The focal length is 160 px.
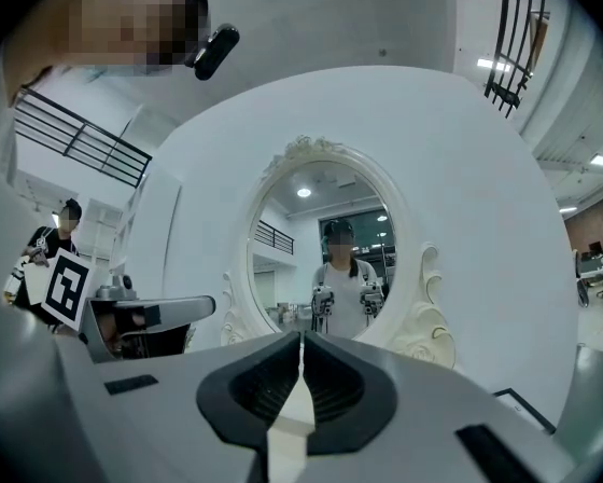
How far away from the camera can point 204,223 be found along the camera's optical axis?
742 millimetres

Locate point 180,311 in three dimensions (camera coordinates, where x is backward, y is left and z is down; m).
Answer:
(-0.136, 0.124, 0.068)

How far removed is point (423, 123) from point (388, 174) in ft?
0.936

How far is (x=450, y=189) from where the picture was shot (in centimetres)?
32.2

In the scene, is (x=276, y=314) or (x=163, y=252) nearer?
(x=276, y=314)

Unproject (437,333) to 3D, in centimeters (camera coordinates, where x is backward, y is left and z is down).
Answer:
(-24.6, -28.4, 18.9)

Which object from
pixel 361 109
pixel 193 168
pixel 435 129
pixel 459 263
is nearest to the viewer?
pixel 459 263

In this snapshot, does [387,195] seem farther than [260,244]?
No

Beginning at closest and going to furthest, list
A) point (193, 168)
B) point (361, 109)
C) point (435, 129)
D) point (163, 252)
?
point (435, 129) < point (361, 109) < point (163, 252) < point (193, 168)

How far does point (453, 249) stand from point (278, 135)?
2.444 ft

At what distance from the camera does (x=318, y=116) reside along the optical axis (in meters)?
0.575

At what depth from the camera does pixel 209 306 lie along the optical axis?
164mm

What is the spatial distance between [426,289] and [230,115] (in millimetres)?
1489

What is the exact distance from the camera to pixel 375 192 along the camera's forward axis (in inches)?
16.17

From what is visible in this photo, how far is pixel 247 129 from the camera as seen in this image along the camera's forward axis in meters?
0.800

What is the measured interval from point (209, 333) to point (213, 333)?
0.036 meters

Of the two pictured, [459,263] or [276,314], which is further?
[276,314]

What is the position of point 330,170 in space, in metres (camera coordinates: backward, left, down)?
(-0.509, -0.091, -0.231)

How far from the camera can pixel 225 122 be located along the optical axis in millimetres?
1011

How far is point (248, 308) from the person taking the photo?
0.449 metres

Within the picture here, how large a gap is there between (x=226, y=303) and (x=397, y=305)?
534 millimetres

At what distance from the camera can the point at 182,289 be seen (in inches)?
27.82

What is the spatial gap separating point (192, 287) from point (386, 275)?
79.2 centimetres
